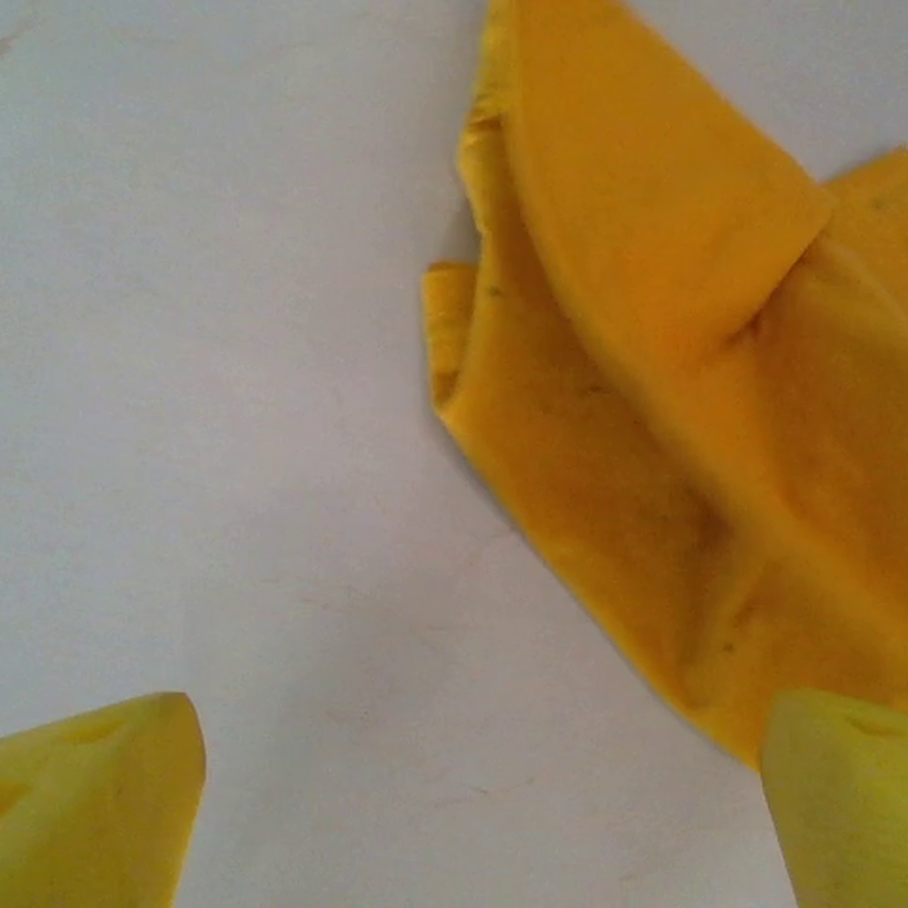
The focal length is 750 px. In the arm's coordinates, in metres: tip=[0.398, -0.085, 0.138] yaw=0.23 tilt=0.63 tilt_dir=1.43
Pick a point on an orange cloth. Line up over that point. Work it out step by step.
Orange cloth: pixel (714, 367)
Spot straight below the gripper: (373, 633)
Offset right in the image ~ 0.076 m
Offset up in the image ~ 0.065 m
Image right, in the arm's axes = (cos(yaw), sin(yaw)) = (cos(0.23), sin(0.23)) = (0.974, 0.228)
Image up, in the arm's axes = (-sin(yaw), cos(yaw)) = (-0.228, 0.974)
Move = offset right * image right + offset up * image up = 0.076 * (0.974, 0.228) + 0.065 * (-0.228, 0.974) = (0.059, 0.081) m
Goal = tip + move = (0.398, -0.085) + (0.059, 0.081) = (0.457, -0.004) m
Length of the move = sqrt(0.059**2 + 0.081**2) = 0.100 m
Lined up already (within 0.02 m)? 0.100 >= 0.02, so no
